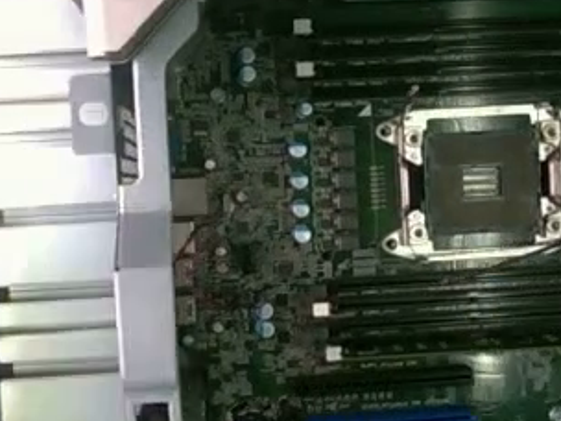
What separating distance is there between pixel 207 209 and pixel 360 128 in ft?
0.28

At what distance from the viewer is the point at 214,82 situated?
356 millimetres

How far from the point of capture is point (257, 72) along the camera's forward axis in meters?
0.36

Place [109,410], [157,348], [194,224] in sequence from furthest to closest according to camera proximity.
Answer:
[109,410] → [194,224] → [157,348]

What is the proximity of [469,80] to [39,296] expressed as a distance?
9.61 inches

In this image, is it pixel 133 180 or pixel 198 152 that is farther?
pixel 198 152

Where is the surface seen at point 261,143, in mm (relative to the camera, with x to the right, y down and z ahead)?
(-10, -33, 359)

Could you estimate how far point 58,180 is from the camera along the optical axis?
0.37 meters

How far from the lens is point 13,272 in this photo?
14.52 inches

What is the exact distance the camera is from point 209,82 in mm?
356

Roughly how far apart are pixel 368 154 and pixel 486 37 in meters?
0.08

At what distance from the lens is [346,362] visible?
36.5 cm

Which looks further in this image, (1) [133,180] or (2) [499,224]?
(2) [499,224]

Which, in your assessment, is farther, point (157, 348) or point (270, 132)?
point (270, 132)

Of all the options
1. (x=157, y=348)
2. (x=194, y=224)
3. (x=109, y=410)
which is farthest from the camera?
(x=109, y=410)

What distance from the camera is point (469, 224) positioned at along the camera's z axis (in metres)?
0.37

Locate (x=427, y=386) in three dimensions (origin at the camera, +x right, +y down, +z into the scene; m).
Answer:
(0.073, 0.088, 0.366)

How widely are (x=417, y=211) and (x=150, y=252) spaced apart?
0.19 metres

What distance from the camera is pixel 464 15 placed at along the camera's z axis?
1.196 feet

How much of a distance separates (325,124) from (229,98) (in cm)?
4.9

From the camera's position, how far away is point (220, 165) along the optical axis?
1.172 ft

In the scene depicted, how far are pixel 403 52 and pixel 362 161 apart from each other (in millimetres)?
57

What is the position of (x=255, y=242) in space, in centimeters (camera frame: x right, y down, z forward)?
(-1.3, 1.6, 35.9)
